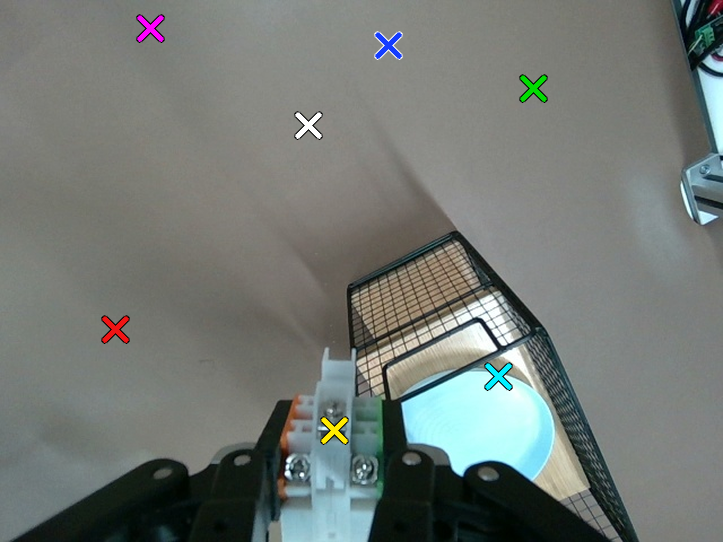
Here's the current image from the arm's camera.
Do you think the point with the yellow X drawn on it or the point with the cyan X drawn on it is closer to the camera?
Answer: The point with the yellow X drawn on it.
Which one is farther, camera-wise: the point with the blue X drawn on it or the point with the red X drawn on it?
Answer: The point with the red X drawn on it.
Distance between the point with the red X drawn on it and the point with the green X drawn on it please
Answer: ~23.3 in.
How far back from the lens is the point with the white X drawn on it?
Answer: ~19.2 in.
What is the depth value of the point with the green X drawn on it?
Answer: ~19.1 in.
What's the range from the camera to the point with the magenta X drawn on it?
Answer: ~17.5 in.
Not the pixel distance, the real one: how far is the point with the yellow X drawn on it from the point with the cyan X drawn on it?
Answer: ~13.3 in.
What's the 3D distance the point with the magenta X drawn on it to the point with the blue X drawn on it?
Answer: ~9.7 in.
